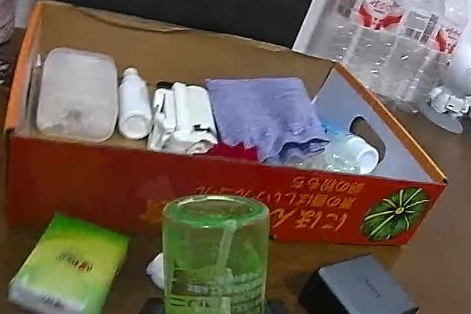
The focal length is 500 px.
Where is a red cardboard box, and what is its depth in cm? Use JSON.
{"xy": [100, 181], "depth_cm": 28.8}
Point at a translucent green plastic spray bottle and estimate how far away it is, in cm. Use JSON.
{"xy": [216, 312], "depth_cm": 12.4}
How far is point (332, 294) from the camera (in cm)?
29.9
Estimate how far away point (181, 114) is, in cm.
41.0
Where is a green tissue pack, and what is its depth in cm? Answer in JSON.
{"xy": [69, 266], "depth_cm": 26.4}
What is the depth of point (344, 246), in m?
0.387
